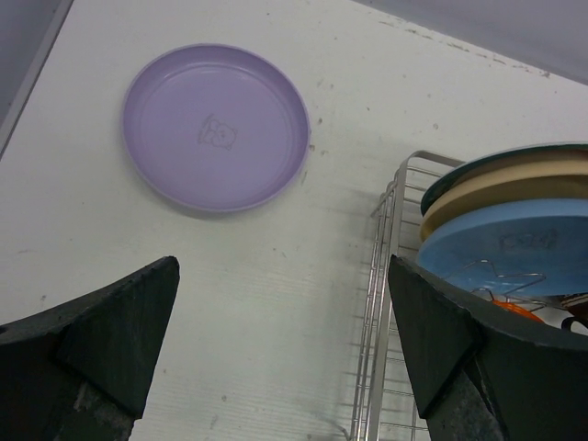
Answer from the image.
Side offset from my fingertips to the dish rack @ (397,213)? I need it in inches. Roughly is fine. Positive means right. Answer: 4
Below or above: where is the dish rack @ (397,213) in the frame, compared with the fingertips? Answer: above
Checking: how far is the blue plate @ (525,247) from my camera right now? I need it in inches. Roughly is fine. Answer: 13
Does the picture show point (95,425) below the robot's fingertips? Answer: yes
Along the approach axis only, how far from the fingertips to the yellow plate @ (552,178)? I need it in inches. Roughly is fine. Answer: 5
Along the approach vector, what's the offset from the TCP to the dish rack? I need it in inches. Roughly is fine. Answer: 5
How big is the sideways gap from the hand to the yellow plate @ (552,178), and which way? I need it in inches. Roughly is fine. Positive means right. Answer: 8
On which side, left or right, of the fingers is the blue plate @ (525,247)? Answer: right
